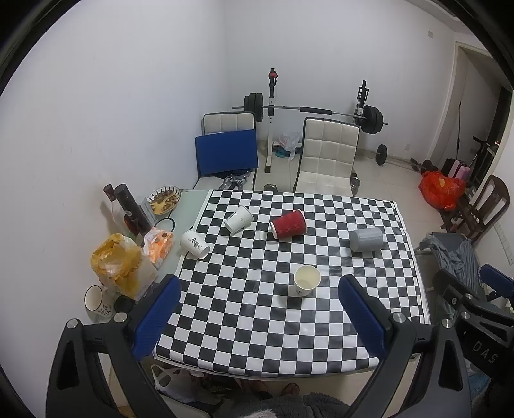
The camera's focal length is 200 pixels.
Input: Which one is closer to the lens, the checkered table or the grey cup at (366, 240), in this image? Reply in plain English.
Output: In the depth comparison of the checkered table and the grey cup at (366, 240), the closer one is the checkered table.
Input: Would you say the red ribbed cup at (288, 224) is wider than 20 cm? Answer yes or no.
Output: no
Input: Which lies at a shorter distance from the camera: the barbell rack or the red ribbed cup at (288, 224)? Reply in plain English.
Output: Between the barbell rack and the red ribbed cup at (288, 224), the one more in the foreground is the red ribbed cup.
Input: what is distance of the white paper cup at (307, 280) to the camera
Reply in plain English.
Output: Seen from the camera, the white paper cup at (307, 280) lies at a depth of 51.8 cm.
Input: How long is the red ribbed cup at (288, 224) in reality? Reply in plain English.
Output: Based on the photo, the length of the red ribbed cup at (288, 224) is estimated at 12.4 cm.
